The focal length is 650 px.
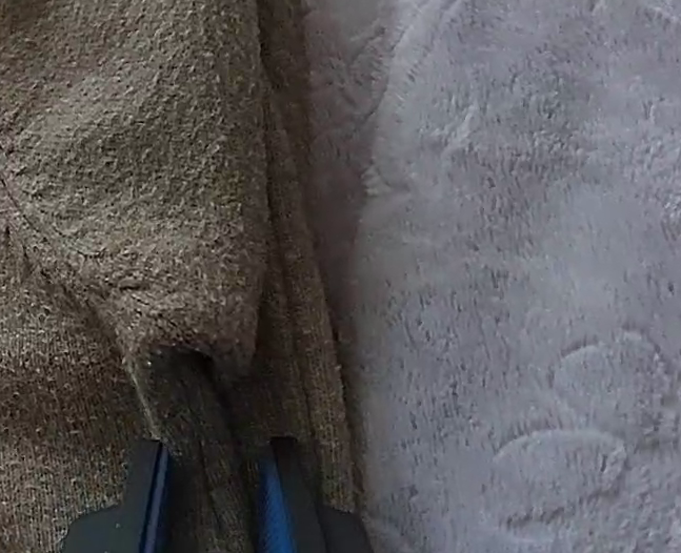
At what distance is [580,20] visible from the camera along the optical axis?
0.12 meters

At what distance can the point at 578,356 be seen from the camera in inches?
4.25

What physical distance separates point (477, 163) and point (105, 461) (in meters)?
0.09

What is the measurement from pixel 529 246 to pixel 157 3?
0.295 ft

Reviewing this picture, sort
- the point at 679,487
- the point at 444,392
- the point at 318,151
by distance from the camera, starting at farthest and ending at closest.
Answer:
the point at 318,151 → the point at 444,392 → the point at 679,487

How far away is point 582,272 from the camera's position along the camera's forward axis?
0.11 meters

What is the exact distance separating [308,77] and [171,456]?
0.296 feet

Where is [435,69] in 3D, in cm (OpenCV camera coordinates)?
(2.1, -4.3, 13.2)

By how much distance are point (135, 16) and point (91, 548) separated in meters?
0.11

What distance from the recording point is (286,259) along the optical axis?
12.4cm

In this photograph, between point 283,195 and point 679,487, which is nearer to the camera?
point 679,487

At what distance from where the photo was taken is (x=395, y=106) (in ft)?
0.44

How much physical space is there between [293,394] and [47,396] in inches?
1.88

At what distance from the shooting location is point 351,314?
12.7cm

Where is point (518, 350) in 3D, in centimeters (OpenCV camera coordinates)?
(3.2, 1.3, 11.3)

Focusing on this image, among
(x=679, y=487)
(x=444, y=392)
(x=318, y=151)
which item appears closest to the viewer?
(x=679, y=487)

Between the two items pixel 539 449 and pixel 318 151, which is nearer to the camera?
pixel 539 449

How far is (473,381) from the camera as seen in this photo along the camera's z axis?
115 mm

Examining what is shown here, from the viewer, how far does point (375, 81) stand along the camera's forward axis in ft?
0.46

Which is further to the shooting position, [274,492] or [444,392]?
[444,392]

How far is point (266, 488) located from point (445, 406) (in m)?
0.04

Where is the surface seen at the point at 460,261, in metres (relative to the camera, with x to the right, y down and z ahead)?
(0.023, -0.003, 0.121)

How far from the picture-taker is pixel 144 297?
10.7 centimetres
